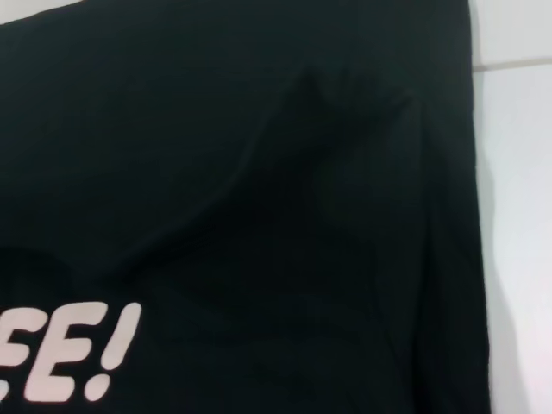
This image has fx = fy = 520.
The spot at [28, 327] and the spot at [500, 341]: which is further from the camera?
The spot at [28, 327] is the farther one.
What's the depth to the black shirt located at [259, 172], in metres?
The black shirt located at [259, 172] sits about 0.293 m away.
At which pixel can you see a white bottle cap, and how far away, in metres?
No white bottle cap in view, so I can't say.
